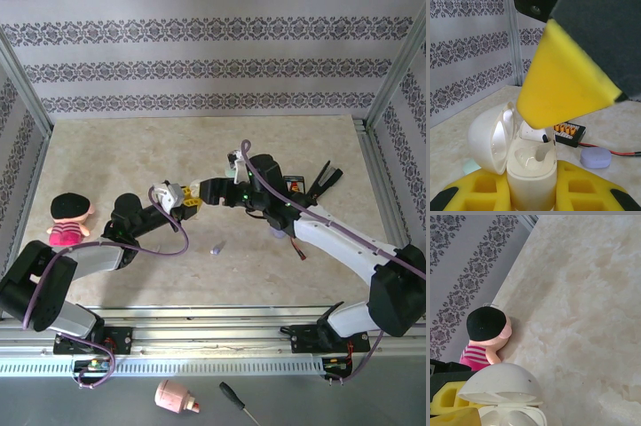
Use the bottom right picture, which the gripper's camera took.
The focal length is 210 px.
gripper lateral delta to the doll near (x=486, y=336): left by 164 mm
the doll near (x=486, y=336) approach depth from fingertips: 352 mm
